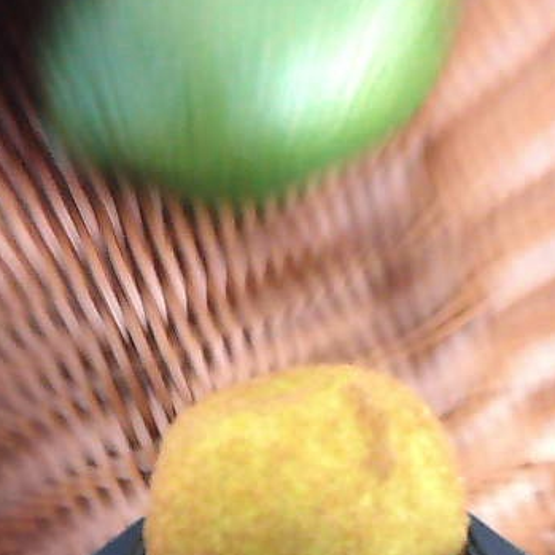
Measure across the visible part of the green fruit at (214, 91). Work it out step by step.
Actual size ≈ 7.9 cm
Opposite edges: (43, 91), (428, 91)
Size in pixels = 428 - 43 = 385 px
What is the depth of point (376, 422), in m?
0.110
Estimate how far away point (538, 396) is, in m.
0.177
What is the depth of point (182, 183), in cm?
14.9
